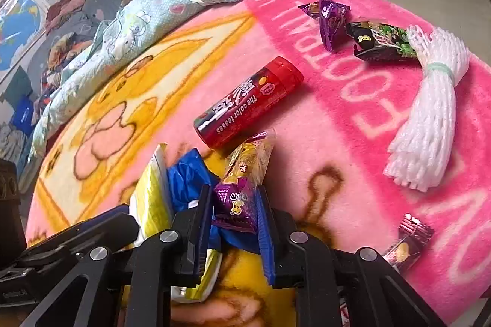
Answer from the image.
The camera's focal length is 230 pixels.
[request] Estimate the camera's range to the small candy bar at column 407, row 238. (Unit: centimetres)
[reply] 7.7 cm from the camera.
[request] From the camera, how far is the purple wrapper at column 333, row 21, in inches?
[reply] 7.1 in, roughly.
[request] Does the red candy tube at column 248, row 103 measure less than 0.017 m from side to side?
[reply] no
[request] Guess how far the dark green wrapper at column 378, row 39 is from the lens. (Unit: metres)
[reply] About 0.148 m from the camera.
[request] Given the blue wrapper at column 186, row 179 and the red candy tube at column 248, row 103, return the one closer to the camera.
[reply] Looks like the blue wrapper.
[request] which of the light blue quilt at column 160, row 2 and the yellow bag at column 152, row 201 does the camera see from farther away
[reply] The light blue quilt is more distant.
